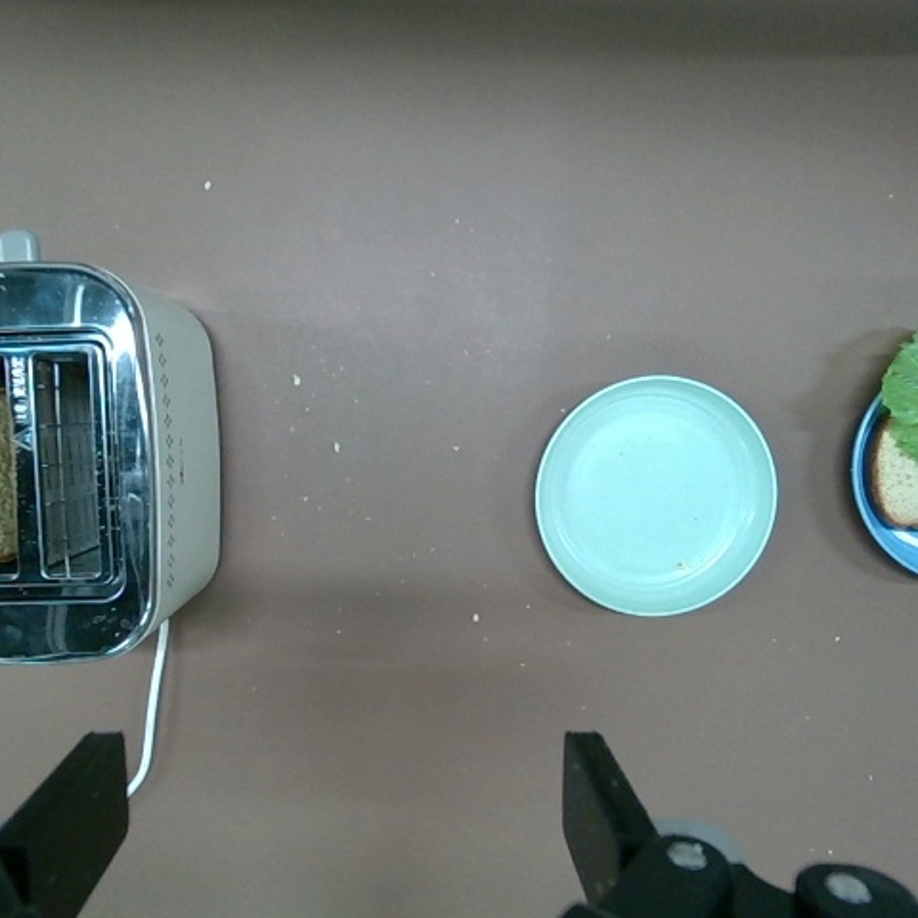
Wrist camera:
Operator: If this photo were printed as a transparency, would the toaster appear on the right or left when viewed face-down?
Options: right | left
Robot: right
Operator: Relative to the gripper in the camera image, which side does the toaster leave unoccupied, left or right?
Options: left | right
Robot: right
